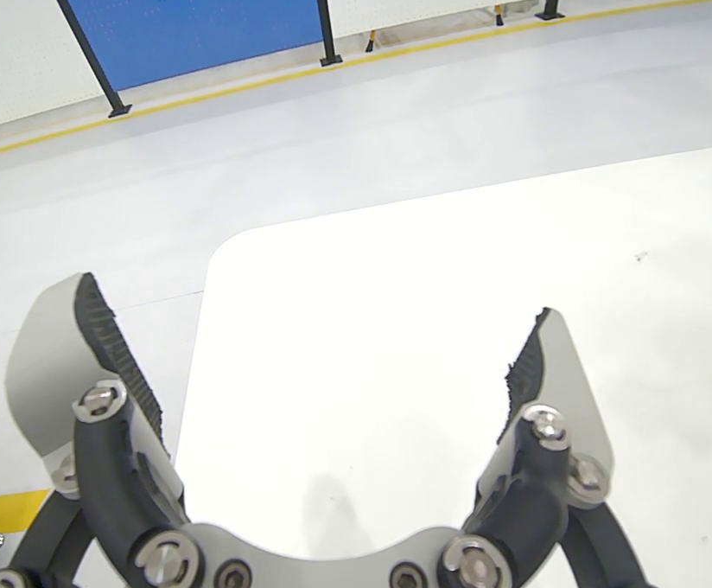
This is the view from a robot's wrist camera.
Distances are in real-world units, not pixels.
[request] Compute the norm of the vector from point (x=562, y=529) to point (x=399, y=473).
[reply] 20 centimeters
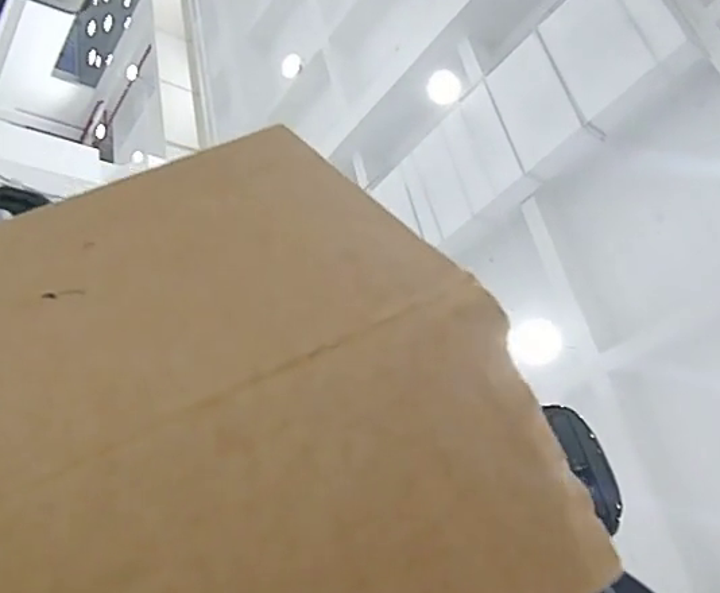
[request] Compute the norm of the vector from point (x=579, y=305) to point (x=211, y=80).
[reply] 592 centimeters
